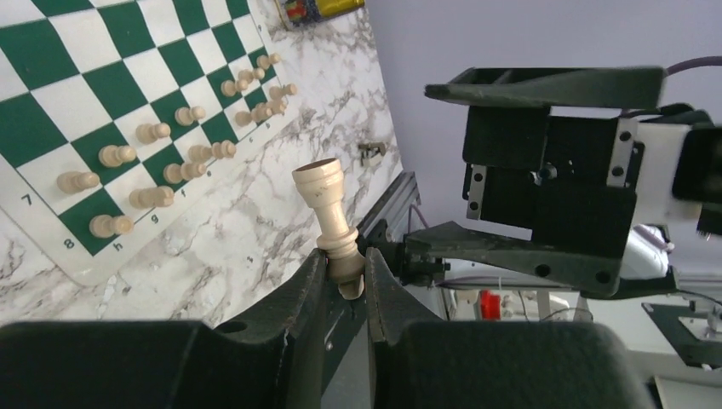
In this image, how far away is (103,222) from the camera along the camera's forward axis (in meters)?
0.268

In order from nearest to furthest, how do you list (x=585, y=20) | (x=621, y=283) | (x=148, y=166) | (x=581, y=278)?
(x=581, y=278), (x=148, y=166), (x=621, y=283), (x=585, y=20)

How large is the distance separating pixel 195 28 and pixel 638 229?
0.524 meters

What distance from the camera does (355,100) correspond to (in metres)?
0.667

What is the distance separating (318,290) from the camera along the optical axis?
0.330 feet

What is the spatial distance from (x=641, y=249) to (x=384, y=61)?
1.960ft

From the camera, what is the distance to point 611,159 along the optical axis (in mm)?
209

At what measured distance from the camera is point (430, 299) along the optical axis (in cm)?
97.4

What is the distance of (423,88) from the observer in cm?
80.2

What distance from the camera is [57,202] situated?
0.822 feet

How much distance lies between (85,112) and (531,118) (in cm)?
30.9

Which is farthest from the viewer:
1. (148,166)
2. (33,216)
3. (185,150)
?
(185,150)

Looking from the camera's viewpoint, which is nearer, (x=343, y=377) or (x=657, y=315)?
(x=343, y=377)

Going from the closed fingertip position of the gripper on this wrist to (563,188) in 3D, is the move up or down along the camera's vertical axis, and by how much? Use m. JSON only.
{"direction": "up", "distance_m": 0.031}

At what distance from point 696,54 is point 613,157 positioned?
0.633 meters

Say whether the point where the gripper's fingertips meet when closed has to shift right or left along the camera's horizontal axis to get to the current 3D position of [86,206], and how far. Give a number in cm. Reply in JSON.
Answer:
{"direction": "left", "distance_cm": 19.5}

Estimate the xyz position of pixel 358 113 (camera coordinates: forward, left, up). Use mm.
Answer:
(674, 12, 173)

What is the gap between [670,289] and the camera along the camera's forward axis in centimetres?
45.1

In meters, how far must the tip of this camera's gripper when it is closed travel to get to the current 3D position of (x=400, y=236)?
0.675

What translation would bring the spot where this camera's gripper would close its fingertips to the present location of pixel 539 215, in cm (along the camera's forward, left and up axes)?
(7.9, -11.6, 1.5)

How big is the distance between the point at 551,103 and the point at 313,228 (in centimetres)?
38.7

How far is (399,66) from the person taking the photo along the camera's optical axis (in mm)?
798

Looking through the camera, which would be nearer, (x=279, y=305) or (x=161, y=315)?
(x=279, y=305)

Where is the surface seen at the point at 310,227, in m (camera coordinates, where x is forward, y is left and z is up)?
(0.519, 0.076, -0.027)

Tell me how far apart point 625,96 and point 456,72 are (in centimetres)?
62.5

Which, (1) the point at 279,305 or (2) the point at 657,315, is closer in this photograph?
(1) the point at 279,305

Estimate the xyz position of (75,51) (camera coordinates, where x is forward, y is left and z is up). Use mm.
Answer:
(265, 210, 114)
